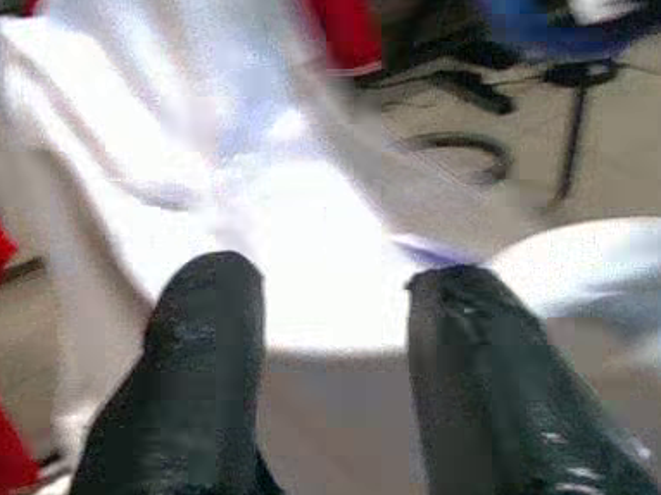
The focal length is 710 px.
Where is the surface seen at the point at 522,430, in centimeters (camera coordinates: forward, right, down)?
(6.5, 1.7, 1.7)

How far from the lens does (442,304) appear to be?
3.41 inches

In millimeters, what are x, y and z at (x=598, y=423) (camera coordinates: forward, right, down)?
(67, 25, 16)

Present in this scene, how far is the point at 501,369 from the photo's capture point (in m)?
0.071

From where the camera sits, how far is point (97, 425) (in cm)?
6.6

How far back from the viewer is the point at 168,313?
7.8cm

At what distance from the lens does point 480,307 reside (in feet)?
0.270

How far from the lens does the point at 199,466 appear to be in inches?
2.35

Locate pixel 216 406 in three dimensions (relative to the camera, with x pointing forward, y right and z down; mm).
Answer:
(65, -11, 15)

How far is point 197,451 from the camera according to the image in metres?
0.061

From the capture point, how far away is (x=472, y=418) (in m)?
0.071

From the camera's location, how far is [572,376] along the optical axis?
2.88 inches
